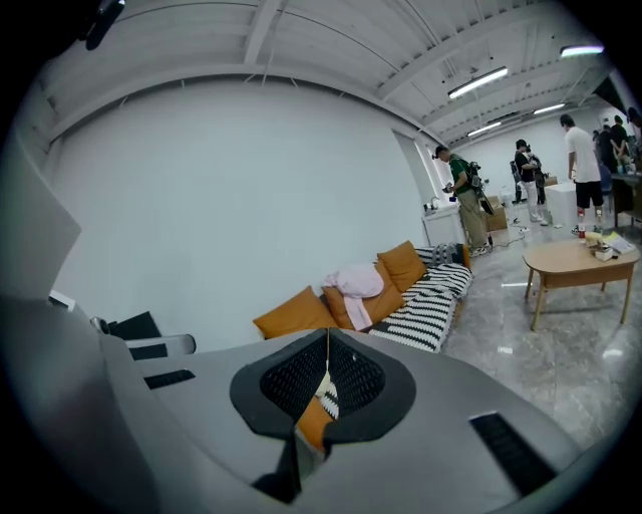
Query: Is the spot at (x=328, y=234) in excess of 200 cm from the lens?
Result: No
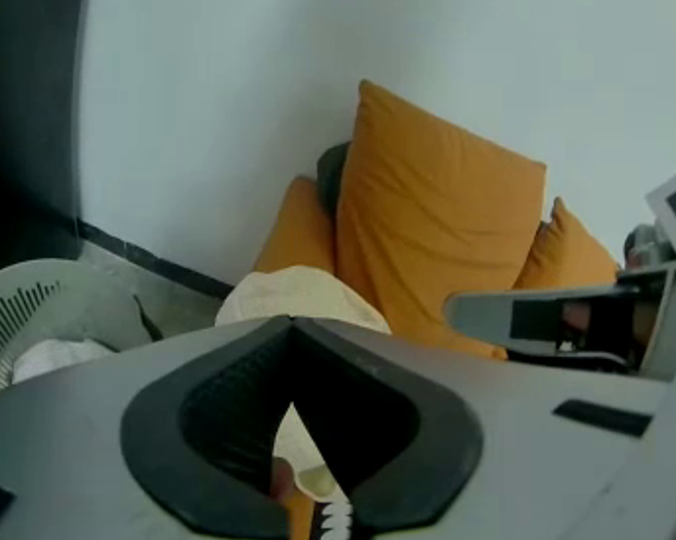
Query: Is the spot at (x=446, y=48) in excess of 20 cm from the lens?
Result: Yes
